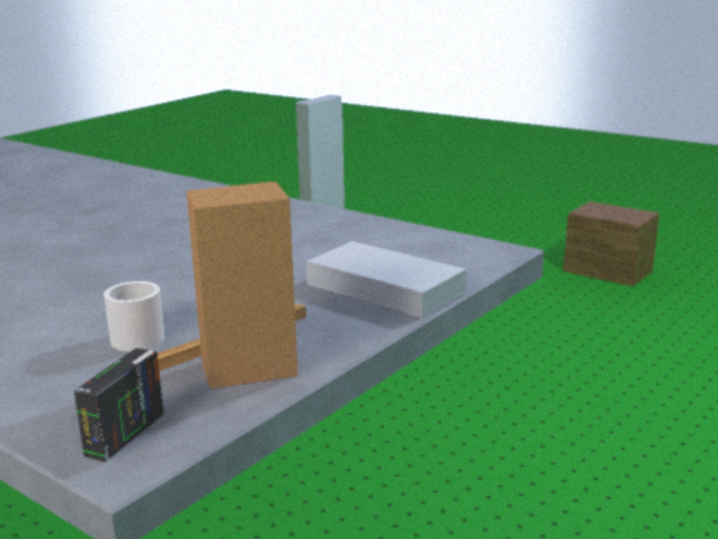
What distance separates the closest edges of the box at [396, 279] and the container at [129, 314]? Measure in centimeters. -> Roughly 14.7 centimetres.
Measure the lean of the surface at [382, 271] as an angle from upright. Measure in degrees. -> Roughly 90 degrees.
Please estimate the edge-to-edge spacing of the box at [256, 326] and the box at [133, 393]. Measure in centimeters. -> Roughly 4.3 centimetres.
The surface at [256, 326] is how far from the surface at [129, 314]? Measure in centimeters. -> Roughly 11.5 centimetres.
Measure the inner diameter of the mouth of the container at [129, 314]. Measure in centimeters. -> Roughly 3.5 centimetres.
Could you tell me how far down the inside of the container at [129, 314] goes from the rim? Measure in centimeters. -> Roughly 3.8 centimetres.
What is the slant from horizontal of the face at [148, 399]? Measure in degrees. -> Roughly 90 degrees.
